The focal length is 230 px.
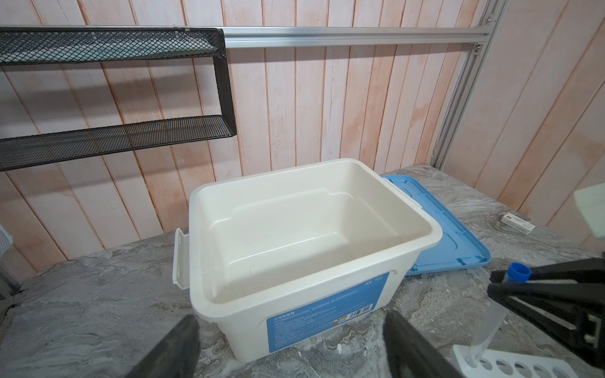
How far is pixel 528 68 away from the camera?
628mm

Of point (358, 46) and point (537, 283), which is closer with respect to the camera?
point (537, 283)

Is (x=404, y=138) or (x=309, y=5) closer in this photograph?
(x=309, y=5)

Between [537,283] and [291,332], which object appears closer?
[537,283]

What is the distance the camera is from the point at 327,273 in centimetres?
25.7

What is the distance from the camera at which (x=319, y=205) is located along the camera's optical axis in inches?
19.49

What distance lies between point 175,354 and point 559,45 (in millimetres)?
891

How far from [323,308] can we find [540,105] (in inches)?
29.28

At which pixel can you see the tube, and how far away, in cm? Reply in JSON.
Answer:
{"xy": [518, 273], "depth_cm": 23.2}

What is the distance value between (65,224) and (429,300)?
0.713m

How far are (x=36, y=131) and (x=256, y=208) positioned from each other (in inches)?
15.00

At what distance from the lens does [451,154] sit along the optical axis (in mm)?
841

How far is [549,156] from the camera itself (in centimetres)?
63.0

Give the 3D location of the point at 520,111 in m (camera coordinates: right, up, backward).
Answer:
(0.588, 0.196, -0.661)

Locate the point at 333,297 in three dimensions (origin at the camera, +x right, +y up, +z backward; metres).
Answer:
(0.039, -0.133, -0.301)

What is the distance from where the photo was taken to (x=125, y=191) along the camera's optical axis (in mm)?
458

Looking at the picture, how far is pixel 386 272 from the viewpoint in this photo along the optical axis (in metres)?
0.325

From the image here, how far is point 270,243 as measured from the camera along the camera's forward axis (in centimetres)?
48.9

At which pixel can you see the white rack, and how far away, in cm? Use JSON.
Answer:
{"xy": [523, 369], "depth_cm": 31.1}
